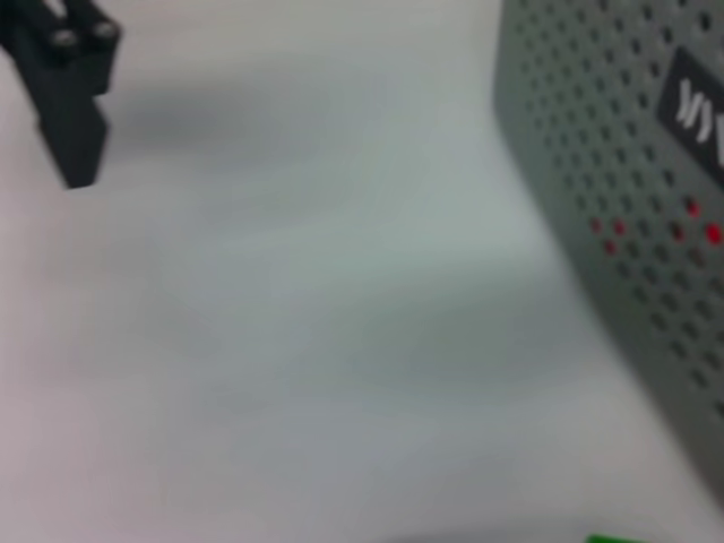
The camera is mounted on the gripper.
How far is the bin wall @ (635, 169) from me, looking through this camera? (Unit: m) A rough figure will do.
0.19 m
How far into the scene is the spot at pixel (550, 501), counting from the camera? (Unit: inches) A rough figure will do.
8 in
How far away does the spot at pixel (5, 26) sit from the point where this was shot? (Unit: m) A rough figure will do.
0.20 m
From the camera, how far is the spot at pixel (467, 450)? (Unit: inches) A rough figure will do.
9 in
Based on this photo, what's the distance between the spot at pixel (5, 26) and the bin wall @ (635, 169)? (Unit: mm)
181 mm
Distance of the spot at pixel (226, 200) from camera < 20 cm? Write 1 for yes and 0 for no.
0
